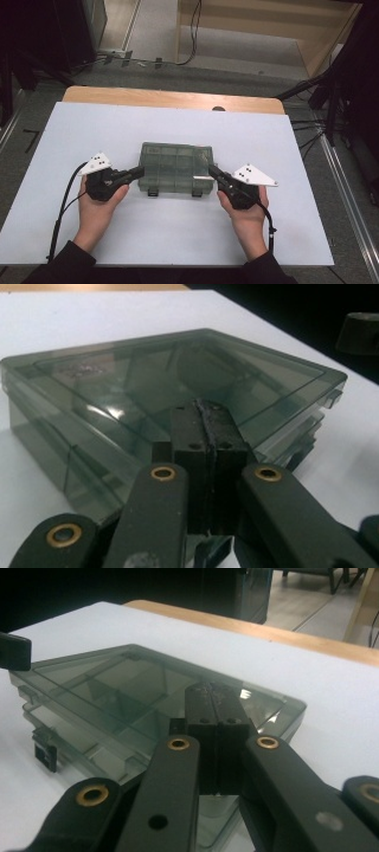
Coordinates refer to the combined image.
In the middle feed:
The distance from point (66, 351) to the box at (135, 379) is 48 millimetres.
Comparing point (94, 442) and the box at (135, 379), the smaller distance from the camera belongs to point (94, 442).
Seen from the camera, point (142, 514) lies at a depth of 60 millimetres.
